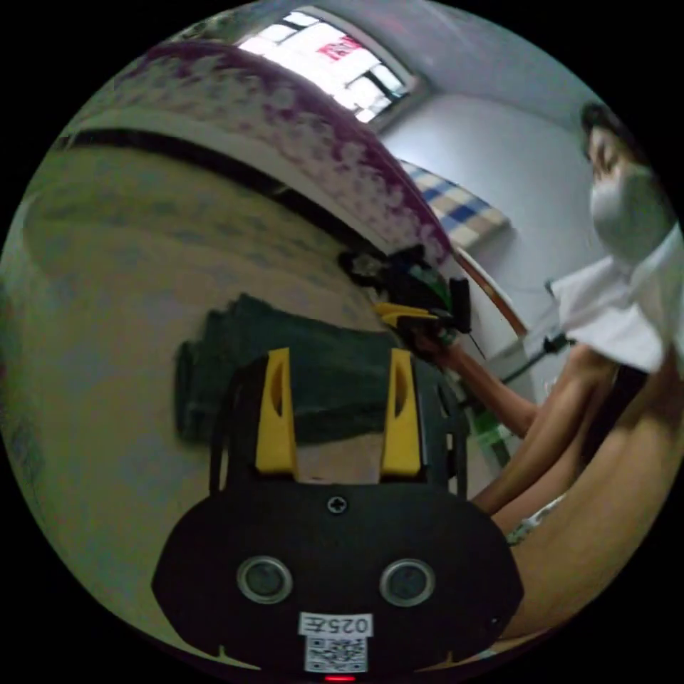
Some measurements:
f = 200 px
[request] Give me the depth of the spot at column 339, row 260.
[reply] 106.3cm
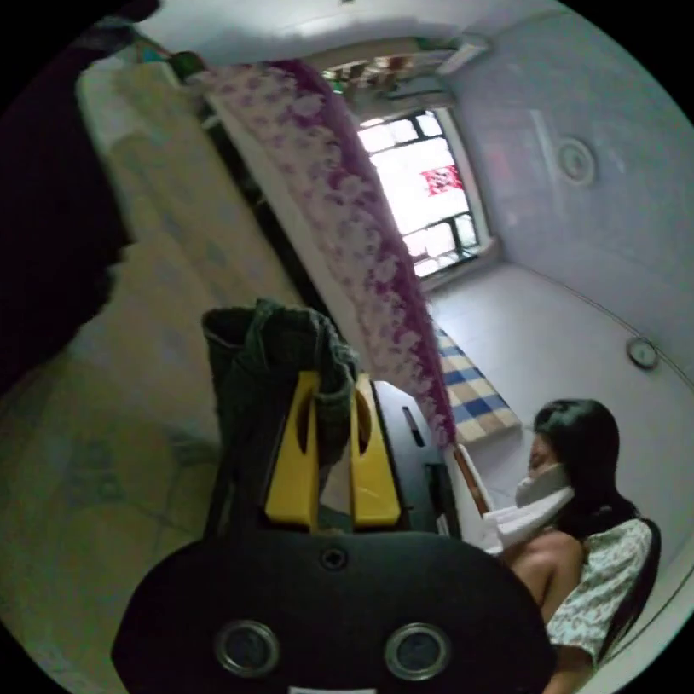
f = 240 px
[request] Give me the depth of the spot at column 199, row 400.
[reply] 37.0cm
